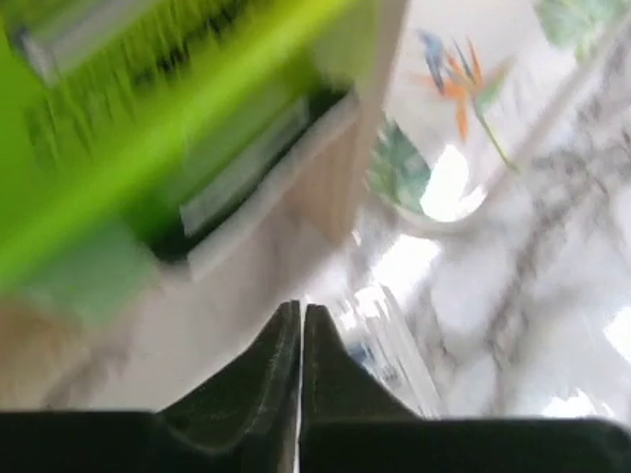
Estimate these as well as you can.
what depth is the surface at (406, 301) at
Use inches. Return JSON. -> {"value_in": 14.1}
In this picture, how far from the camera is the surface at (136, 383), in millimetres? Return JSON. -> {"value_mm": 345}
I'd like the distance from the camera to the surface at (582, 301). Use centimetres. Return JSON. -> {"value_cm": 36.0}
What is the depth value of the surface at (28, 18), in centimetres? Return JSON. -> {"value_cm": 9.9}
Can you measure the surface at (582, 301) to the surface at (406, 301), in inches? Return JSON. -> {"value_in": 4.4}
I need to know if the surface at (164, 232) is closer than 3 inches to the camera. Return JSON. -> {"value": false}
